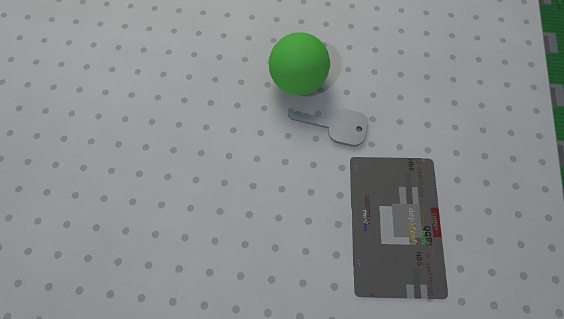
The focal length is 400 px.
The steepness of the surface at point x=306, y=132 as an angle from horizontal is 0 degrees.
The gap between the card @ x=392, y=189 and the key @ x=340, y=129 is 0.7 centimeters.
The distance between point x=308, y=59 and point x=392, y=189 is 9.6 centimeters.
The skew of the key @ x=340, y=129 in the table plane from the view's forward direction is 76 degrees.
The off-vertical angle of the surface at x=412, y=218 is 90 degrees.
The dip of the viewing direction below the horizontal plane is 71 degrees.
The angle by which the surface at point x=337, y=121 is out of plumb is 90 degrees.
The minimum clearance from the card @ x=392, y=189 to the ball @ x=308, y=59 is 5.0 centimeters.
